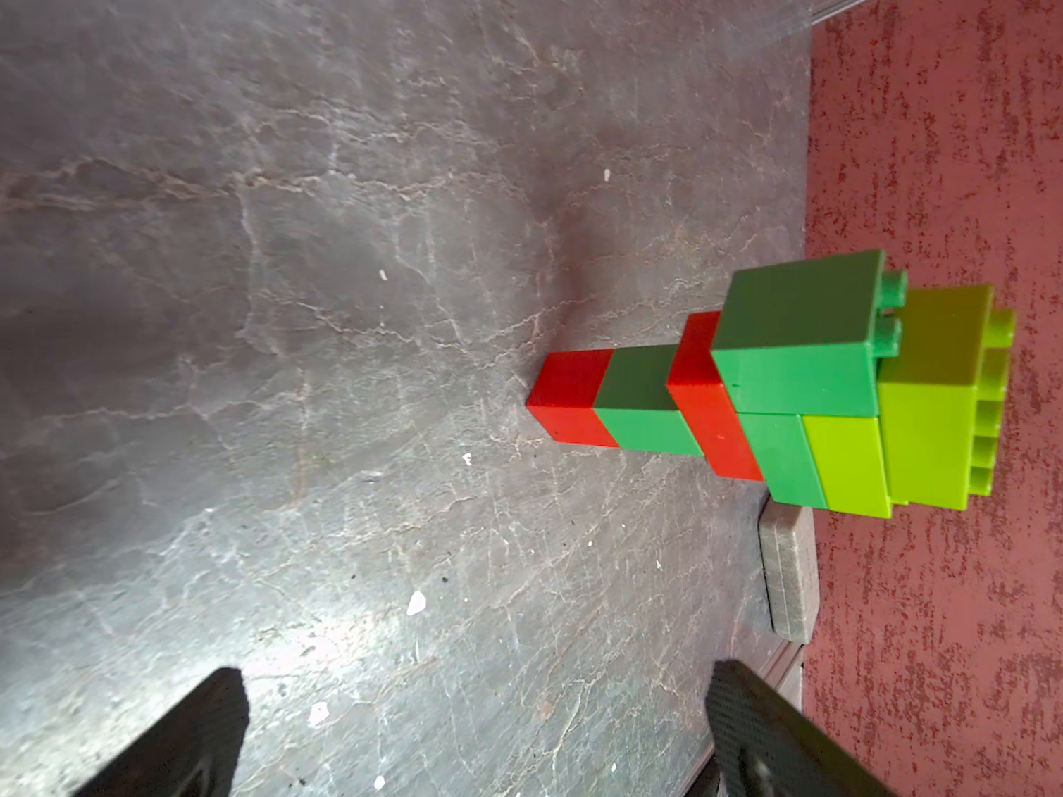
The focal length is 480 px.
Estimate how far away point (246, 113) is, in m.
0.141
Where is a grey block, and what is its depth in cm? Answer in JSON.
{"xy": [786, 520], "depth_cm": 48.8}
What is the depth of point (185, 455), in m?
0.134
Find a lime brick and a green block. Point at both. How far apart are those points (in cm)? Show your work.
Lime brick: at (945, 382), depth: about 12.1 cm
Green block: at (804, 336), depth: about 13.1 cm
Gap in the image plane: about 3.2 cm
Depth gap = 13.1 - 12.1 = 1.0 cm
Total distance = sqrt(gap in the image plane^2 + depth gap^2) = sqrt(3.2^2 + 1.0^2) = 3.4 cm
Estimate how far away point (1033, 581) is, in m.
0.501
